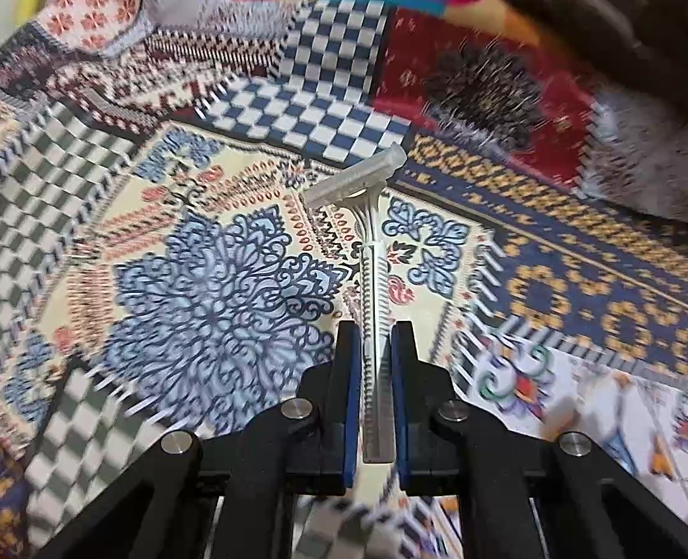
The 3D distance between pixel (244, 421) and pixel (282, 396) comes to 22 millimeters.
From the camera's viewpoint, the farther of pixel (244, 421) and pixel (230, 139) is pixel (230, 139).
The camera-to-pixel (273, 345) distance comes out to 189 millimeters.
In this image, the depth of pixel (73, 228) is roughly 209 millimeters.
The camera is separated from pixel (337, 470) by 71 millimeters.
